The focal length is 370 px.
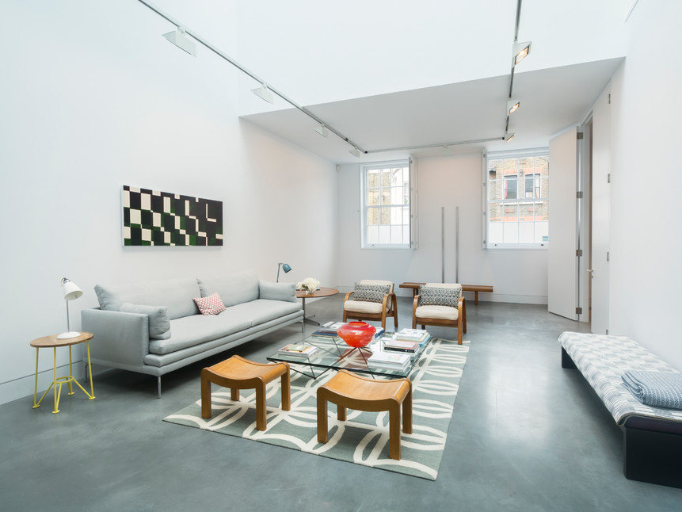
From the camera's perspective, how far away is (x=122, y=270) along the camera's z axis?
4.17 metres

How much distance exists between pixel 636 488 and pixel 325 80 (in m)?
5.34

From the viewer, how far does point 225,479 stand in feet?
6.92

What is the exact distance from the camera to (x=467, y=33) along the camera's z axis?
4.52m

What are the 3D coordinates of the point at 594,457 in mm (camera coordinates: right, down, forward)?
(1553, 1234, 2254)

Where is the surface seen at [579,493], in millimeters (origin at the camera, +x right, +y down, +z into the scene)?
(1250, 1242, 1930)

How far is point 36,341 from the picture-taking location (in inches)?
118

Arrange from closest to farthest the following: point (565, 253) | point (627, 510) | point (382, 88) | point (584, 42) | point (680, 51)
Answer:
point (627, 510)
point (680, 51)
point (584, 42)
point (382, 88)
point (565, 253)

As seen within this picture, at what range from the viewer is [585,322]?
600 centimetres

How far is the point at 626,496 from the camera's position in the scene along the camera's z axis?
191 cm

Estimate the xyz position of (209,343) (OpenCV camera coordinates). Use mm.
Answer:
(-1313, 875, 3745)

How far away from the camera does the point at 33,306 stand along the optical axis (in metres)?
3.39

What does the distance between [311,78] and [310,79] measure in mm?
24

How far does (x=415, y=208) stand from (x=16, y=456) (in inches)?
289

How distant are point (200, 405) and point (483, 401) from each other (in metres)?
2.34

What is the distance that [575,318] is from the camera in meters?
6.11

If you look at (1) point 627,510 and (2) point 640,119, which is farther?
(2) point 640,119

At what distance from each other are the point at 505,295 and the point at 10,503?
325 inches

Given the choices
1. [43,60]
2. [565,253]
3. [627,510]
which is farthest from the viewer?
[565,253]

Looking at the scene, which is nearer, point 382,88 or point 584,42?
point 584,42

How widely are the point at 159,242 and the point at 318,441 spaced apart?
3.30 meters

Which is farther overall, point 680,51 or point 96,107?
point 96,107

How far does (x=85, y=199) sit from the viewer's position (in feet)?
12.4
